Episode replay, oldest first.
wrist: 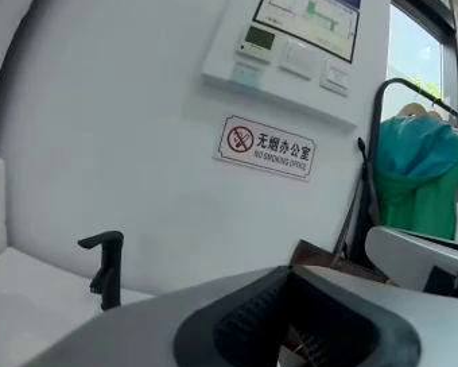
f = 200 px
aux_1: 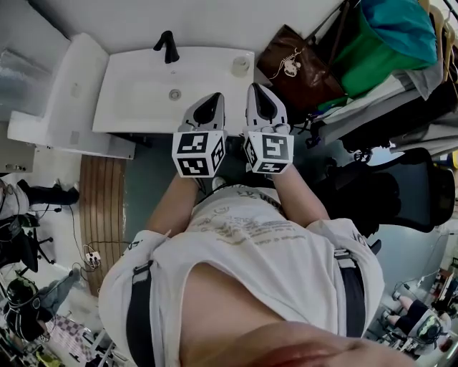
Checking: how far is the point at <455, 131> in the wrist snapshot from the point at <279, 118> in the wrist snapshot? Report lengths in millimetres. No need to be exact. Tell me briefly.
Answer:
Best guess: 508 millimeters.
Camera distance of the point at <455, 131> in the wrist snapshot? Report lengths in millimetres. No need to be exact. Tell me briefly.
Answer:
Somewhere near 318 millimeters.
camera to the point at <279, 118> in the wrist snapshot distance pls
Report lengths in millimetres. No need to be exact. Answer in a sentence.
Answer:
I'd say 487 millimeters.
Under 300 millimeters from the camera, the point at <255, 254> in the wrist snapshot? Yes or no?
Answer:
No.
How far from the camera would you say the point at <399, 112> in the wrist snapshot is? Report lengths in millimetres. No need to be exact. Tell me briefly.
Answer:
Looks like 475 millimeters.
